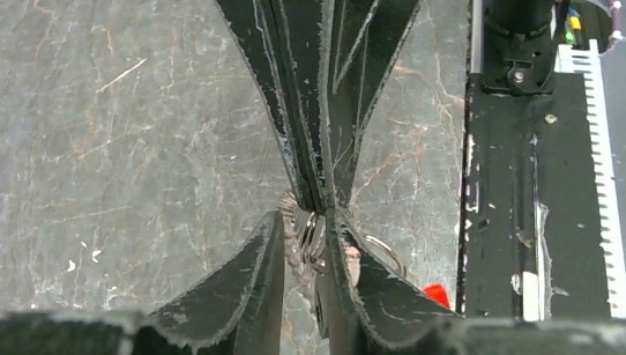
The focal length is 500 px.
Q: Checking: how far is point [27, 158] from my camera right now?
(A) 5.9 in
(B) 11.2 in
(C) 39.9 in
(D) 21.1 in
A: D
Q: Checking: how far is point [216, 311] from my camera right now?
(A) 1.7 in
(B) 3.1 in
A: B
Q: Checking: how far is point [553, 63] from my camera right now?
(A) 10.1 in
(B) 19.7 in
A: B
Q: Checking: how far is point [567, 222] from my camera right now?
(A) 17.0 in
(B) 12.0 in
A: A
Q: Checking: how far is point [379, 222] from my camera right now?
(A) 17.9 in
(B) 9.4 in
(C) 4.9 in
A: A
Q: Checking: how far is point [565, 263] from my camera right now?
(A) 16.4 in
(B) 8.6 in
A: A
